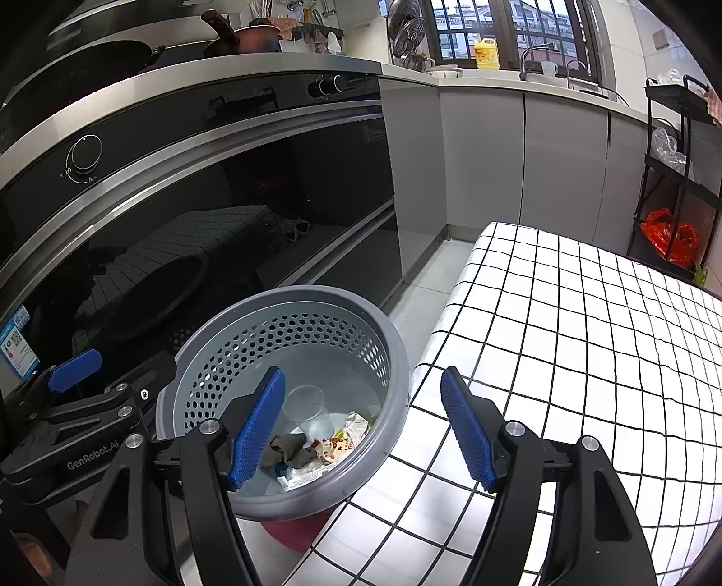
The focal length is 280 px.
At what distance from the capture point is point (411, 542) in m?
0.135

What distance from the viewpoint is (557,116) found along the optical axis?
652 mm

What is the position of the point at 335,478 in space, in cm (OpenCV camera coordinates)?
(-1.8, 11.5, 16.1)

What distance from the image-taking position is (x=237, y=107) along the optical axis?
0.301 m

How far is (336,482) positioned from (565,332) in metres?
0.272

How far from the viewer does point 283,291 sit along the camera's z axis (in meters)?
0.341

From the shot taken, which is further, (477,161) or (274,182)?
(477,161)

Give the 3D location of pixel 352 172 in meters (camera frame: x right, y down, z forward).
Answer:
(-0.023, -0.308, 0.578)

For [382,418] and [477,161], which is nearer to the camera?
[382,418]

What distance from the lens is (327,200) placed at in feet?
1.769

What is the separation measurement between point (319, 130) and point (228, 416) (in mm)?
538

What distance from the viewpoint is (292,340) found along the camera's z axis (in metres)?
0.382

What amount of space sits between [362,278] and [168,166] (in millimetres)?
550

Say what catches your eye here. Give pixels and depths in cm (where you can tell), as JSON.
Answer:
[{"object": "orange bag", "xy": [668, 235]}, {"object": "white checked cloth", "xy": [587, 338], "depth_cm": 23.3}]

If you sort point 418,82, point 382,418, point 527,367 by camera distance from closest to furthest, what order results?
point 382,418 < point 527,367 < point 418,82

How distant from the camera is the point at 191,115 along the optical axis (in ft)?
0.819

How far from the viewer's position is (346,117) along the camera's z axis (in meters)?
0.503

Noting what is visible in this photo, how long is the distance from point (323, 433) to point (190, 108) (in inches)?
21.86
